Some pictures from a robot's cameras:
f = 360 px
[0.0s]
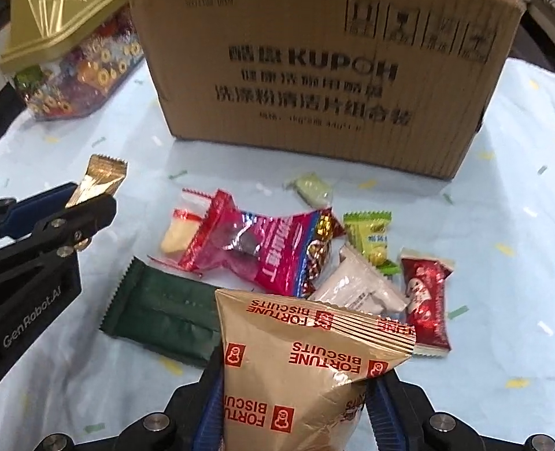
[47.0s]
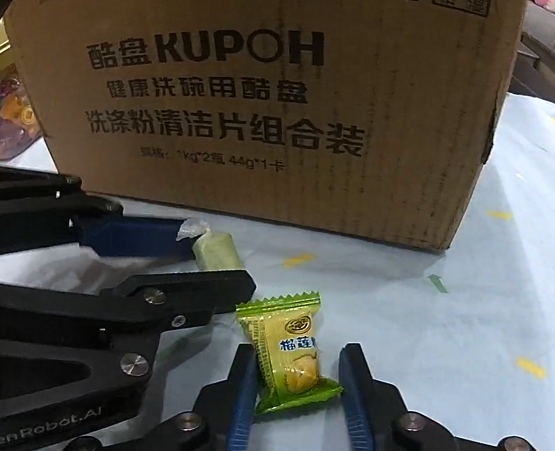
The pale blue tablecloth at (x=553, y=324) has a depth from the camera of 12 cm.
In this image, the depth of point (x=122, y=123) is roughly 15 cm.
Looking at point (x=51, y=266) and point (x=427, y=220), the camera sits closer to point (x=427, y=220).
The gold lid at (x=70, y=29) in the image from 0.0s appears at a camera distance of 26 cm.
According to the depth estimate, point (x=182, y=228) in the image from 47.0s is 15 cm from the camera.
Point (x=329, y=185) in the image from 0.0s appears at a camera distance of 25 cm.
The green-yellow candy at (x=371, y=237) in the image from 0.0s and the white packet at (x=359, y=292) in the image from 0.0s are 4 cm apart.
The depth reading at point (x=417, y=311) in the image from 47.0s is 13 cm.
